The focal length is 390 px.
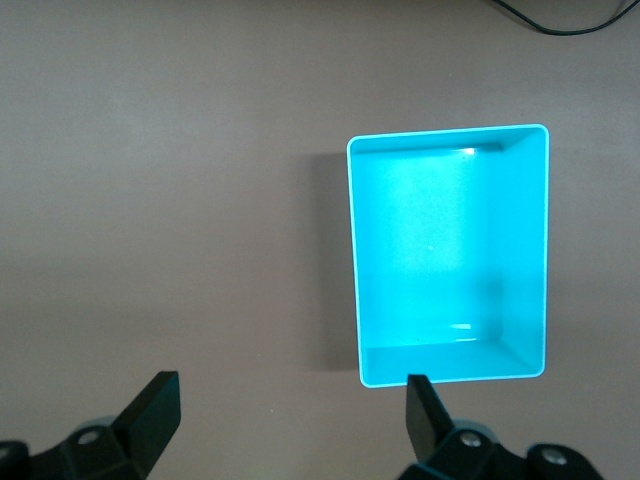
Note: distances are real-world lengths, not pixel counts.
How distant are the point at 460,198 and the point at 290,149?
0.26 meters

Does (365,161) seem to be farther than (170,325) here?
No

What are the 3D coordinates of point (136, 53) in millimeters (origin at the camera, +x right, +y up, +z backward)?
(-264, 267, -544)

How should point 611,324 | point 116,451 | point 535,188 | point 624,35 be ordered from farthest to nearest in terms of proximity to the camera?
point 611,324 → point 624,35 → point 535,188 → point 116,451

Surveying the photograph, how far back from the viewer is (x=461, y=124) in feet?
1.82

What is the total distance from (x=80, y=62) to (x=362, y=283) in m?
0.52

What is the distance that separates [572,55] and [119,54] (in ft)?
2.10

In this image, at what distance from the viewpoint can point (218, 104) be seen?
55.3cm

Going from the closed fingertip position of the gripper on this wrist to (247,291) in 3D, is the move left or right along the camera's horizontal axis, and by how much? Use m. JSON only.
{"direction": "left", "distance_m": 0.103}

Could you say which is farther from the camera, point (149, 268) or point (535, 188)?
point (149, 268)

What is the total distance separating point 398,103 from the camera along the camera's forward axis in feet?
1.81

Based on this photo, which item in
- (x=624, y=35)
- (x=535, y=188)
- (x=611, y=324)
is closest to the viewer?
(x=535, y=188)

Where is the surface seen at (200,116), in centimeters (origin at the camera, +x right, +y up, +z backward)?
(-17.6, 18.0, -55.5)

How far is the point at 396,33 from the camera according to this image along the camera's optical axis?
53.9cm

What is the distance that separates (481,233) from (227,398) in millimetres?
471

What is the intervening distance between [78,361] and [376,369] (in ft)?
1.54

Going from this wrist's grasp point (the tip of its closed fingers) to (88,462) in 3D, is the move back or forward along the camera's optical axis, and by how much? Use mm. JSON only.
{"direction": "back", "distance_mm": 68}

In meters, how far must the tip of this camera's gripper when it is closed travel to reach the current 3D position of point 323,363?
0.46

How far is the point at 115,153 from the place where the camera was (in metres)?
0.56

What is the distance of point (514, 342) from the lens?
21.50 inches

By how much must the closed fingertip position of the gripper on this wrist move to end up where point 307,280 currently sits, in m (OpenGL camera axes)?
(-0.012, 0.001, -0.424)

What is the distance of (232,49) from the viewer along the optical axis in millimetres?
542

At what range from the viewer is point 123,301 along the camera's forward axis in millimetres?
594

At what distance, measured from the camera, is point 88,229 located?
0.58 meters

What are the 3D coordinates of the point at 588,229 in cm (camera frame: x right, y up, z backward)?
(39.9, 1.8, -57.5)

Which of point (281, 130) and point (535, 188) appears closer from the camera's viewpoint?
point (535, 188)

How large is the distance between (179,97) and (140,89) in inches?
2.24
